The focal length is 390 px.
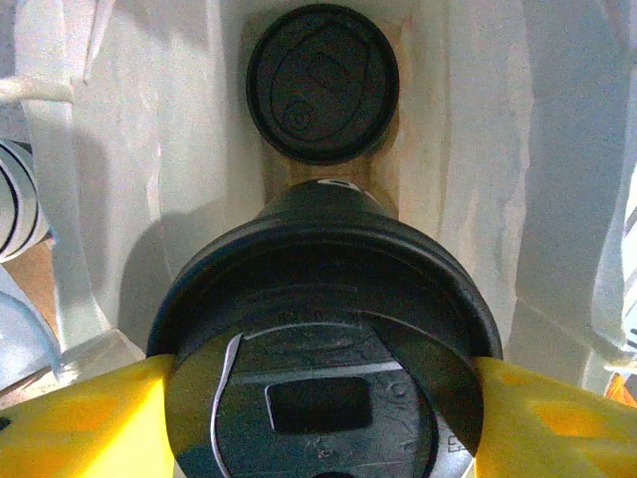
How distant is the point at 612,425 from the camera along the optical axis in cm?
6.4

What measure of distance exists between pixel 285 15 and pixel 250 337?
193mm

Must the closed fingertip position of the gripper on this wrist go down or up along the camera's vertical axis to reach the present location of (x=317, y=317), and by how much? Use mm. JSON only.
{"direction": "up", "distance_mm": 20}

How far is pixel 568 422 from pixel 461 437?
0.022 metres

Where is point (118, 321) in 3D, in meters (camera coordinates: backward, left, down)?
(-0.122, 0.063, 0.026)

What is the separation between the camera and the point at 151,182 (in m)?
0.145

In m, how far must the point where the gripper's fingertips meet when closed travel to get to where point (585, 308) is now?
0.075

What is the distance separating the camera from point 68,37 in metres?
0.092

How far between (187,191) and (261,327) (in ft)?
0.383

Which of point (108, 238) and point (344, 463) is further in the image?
point (108, 238)

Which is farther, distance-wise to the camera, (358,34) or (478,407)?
(358,34)

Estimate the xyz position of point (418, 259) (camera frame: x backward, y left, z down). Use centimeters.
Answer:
(-8.2, -2.1, 0.4)

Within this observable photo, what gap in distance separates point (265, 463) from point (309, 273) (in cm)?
4.2

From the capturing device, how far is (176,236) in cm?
16.3

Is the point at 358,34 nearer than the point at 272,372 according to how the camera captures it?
No

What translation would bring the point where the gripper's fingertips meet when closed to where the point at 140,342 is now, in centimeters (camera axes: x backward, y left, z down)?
(-3.6, 6.1, 0.0)

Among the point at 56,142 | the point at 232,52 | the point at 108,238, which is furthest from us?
the point at 232,52

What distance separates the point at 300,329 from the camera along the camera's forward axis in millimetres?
70

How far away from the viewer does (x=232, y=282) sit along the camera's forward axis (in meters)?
0.080

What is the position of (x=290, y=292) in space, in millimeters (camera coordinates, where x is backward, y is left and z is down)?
(-72, 5, 10)

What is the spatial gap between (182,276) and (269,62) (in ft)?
0.539

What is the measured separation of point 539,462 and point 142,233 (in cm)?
13.2

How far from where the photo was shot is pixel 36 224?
25.1cm

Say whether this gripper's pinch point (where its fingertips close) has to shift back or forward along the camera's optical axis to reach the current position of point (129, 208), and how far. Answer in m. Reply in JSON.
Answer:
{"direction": "forward", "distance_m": 0.039}

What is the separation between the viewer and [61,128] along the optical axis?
0.316ft

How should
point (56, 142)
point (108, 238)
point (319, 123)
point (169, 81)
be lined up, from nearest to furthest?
1. point (56, 142)
2. point (108, 238)
3. point (169, 81)
4. point (319, 123)

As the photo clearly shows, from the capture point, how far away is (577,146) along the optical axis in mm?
108
